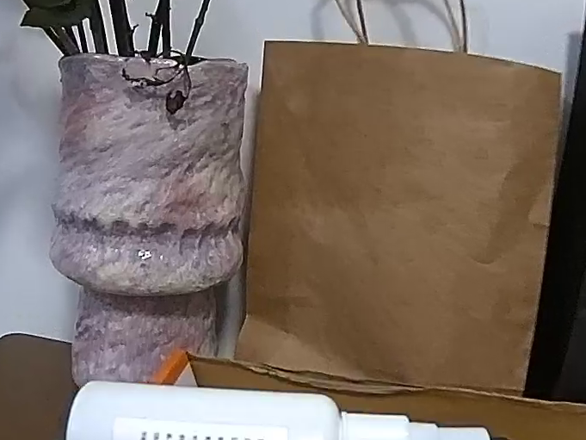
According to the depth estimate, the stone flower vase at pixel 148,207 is 37.5 cm from the camera.
